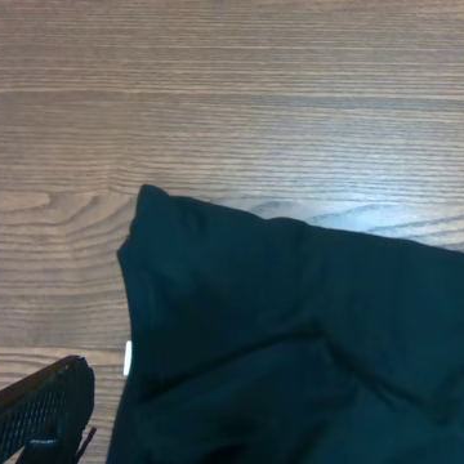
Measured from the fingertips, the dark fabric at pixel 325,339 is 0.24 m away.
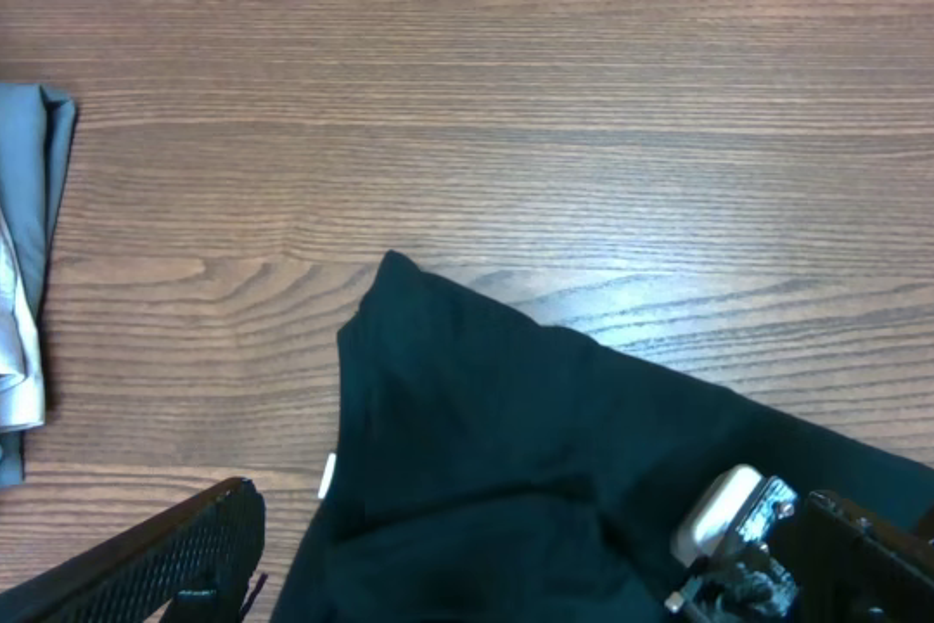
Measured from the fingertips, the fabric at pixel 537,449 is 0.22 m away.
